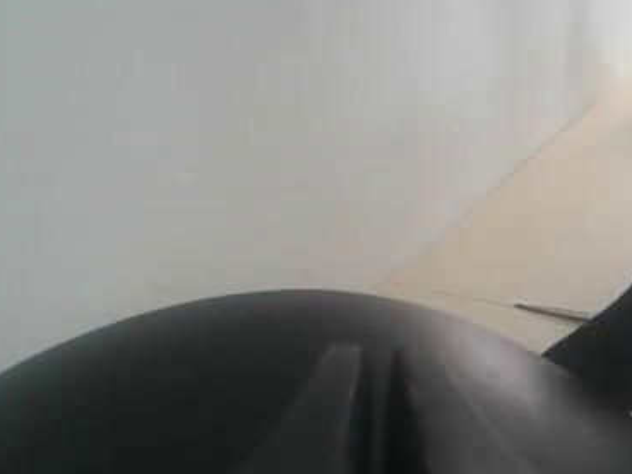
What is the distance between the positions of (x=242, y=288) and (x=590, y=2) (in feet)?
2.66

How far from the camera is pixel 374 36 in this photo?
2.692 ft

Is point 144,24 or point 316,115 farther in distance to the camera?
point 316,115

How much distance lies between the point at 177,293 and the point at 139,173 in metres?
0.11

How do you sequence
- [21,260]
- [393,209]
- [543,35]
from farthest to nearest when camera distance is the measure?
[543,35], [393,209], [21,260]

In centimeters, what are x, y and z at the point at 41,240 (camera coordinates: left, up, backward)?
(17.6, -0.2, -56.6)

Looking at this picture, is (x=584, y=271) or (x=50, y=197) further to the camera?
(x=584, y=271)

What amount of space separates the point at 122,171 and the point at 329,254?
0.29 metres

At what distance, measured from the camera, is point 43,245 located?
56.8 cm

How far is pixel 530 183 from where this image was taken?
1.17 m

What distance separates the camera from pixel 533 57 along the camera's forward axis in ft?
3.72

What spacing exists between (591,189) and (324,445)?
1111 mm

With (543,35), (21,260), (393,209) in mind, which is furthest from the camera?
(543,35)

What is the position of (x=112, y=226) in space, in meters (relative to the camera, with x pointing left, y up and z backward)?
(0.143, 0.008, -0.611)

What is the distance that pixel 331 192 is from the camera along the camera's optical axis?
0.82 meters

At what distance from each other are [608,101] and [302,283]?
88.2cm

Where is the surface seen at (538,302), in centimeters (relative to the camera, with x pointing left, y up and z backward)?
(-23.6, -6.9, -87.9)

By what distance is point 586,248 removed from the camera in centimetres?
97.2

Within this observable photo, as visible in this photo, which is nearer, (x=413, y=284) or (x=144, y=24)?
(x=144, y=24)

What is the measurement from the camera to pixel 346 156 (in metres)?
0.83

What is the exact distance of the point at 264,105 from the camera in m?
0.71

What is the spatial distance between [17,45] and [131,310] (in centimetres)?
21.3

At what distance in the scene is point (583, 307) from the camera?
2.807ft
